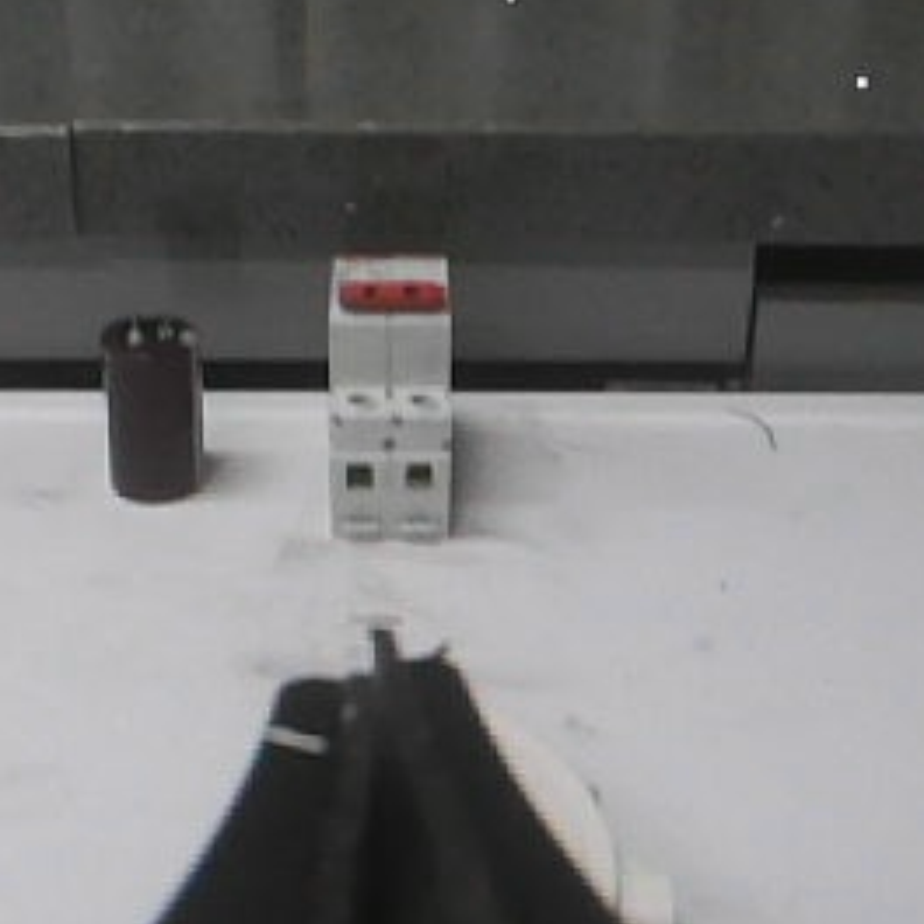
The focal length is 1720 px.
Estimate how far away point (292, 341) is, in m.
0.601
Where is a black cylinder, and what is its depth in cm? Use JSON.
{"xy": [152, 355], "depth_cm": 51.0}
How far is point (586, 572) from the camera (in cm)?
49.5
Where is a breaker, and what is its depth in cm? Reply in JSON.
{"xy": [393, 299], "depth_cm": 49.4}
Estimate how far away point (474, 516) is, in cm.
52.3
